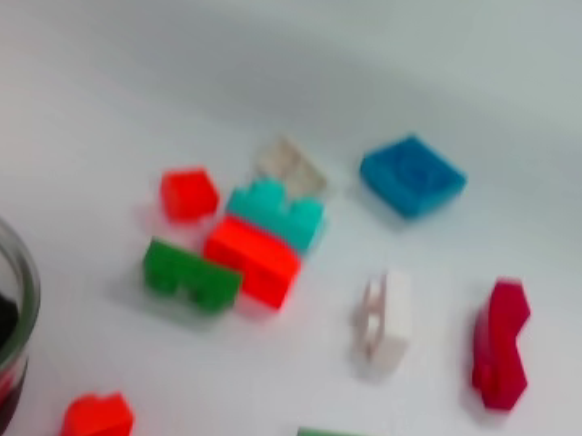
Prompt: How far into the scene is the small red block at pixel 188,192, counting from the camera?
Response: Maybe 33.7 centimeters.

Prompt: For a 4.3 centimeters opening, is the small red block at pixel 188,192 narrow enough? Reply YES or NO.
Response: YES.

